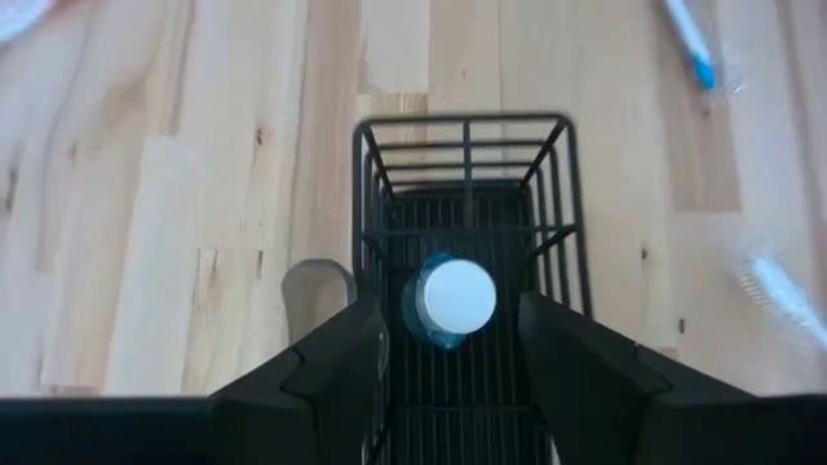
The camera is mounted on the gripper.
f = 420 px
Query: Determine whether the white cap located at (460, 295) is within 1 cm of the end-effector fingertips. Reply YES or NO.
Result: NO
